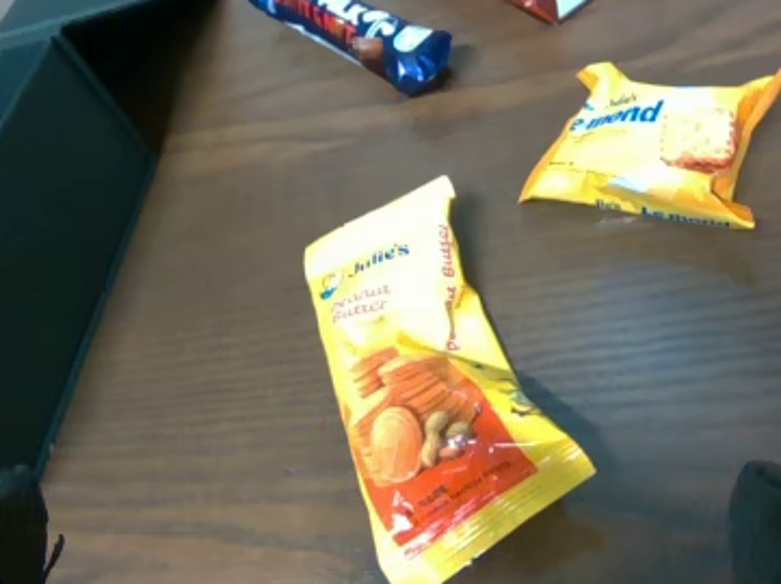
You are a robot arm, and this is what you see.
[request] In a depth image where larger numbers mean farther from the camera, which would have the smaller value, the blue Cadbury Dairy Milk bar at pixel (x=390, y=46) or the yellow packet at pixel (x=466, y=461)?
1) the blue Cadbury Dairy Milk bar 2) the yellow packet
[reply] 2
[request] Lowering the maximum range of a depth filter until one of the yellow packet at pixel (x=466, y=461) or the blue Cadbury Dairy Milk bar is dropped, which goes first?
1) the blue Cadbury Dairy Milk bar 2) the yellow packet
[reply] 1
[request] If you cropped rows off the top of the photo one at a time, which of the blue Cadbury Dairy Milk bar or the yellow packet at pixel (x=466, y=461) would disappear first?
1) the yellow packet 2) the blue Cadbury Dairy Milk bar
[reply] 2
